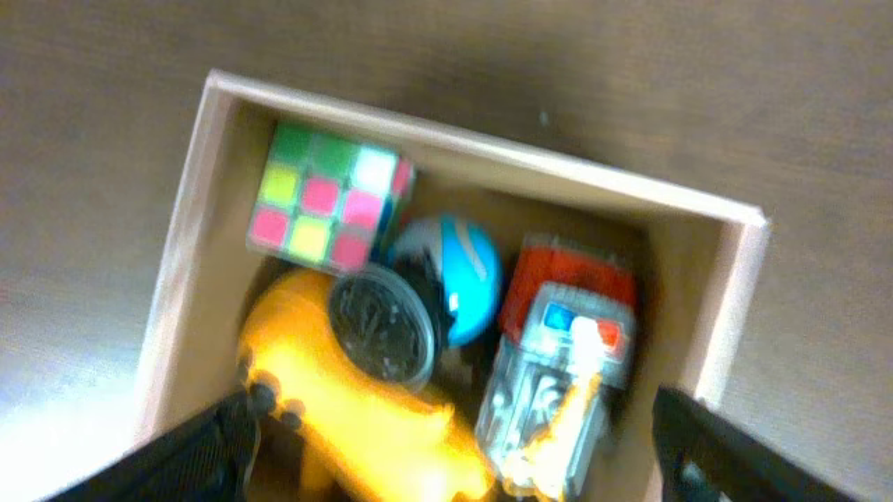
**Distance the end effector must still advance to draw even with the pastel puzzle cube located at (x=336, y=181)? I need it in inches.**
4.7 inches

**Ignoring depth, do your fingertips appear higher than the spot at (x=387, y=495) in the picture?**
Yes

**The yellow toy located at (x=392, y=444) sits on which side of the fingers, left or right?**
Left

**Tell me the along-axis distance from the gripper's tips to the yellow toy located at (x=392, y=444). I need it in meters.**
0.069 meters

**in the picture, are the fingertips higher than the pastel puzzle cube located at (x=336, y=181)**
No

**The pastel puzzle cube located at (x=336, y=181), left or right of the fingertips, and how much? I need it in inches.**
1.8 inches left

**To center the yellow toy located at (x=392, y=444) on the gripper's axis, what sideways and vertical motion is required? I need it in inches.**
0.9 inches left and 3.3 inches down

